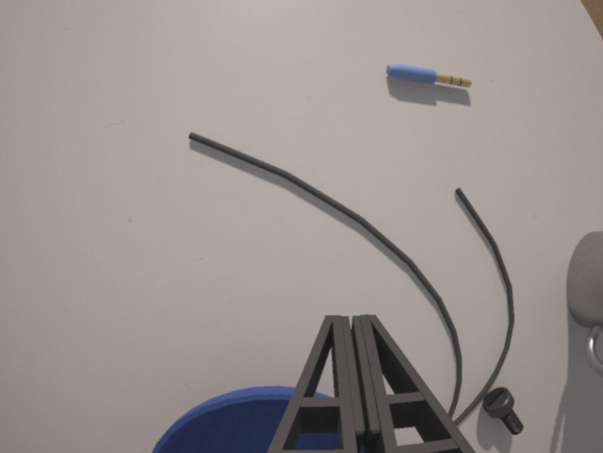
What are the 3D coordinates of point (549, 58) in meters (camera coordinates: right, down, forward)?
(0.221, -0.150, 0.228)

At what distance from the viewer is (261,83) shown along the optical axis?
0.203 m

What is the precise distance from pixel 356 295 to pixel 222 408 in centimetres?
10.4

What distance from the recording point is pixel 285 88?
0.671 ft

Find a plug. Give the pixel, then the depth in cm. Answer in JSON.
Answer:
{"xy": [424, 75], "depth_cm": 20.4}

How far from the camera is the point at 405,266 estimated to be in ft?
0.683

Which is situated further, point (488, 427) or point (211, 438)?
point (488, 427)

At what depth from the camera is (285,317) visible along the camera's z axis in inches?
7.88

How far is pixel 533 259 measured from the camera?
0.218m

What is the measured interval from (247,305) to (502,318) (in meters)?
0.178

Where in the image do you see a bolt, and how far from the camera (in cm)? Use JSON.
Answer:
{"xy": [501, 408], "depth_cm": 18.9}

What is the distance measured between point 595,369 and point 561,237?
0.108 m

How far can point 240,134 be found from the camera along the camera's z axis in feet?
0.660

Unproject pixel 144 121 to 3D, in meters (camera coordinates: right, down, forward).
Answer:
(-0.099, -0.066, 0.196)

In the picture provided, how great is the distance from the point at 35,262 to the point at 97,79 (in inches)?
5.13

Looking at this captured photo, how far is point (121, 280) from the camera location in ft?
0.628

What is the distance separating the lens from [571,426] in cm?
22.1
